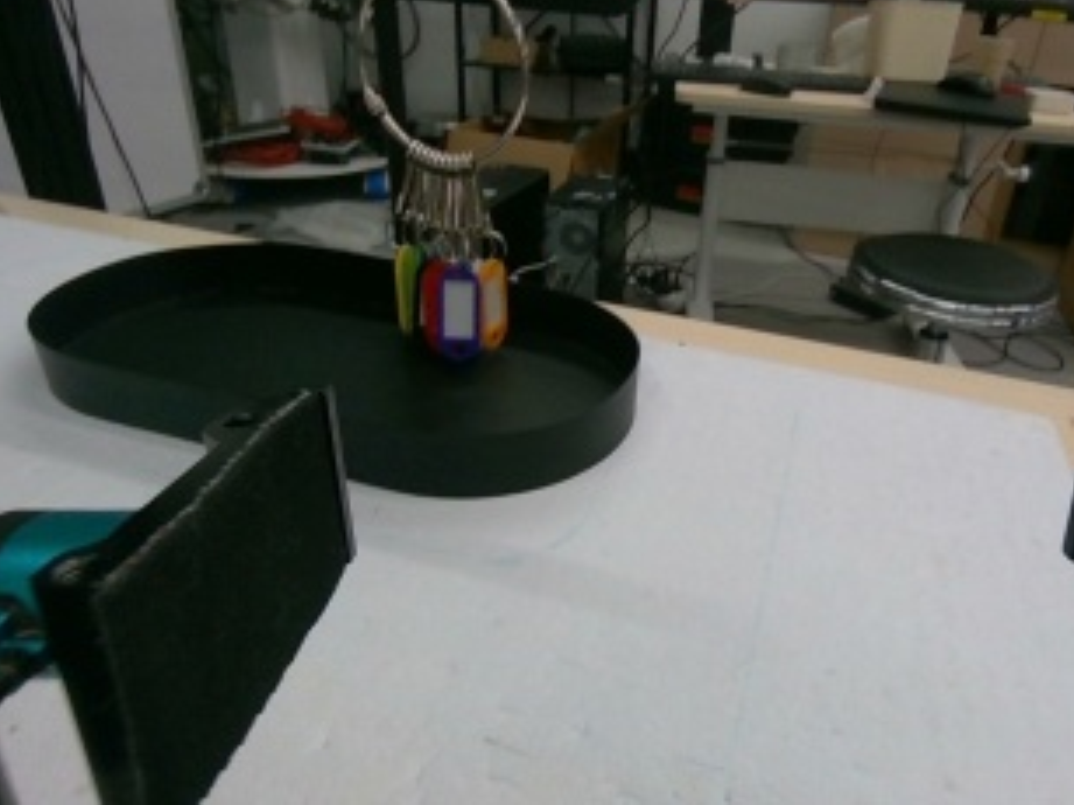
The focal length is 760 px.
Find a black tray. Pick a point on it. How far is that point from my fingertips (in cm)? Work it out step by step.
Where the fingertips would meet: pixel (685, 428), depth: about 11.2 cm
Black tray: pixel (190, 330), depth: about 41.2 cm
Ahead = object depth - fingertip depth = 41.2 - 11.2 = 30.0 cm
Right of the fingertips: about -24.5 cm
Down from the fingertips: about -3.5 cm
Straight-line distance = sqrt(ahead^2 + right^2 + down^2) = sqrt(30.0^2 + (-24.5)^2 + (-3.5)^2) = 38.9 cm
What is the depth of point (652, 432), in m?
0.35
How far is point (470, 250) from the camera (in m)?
0.38
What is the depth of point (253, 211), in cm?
275.2
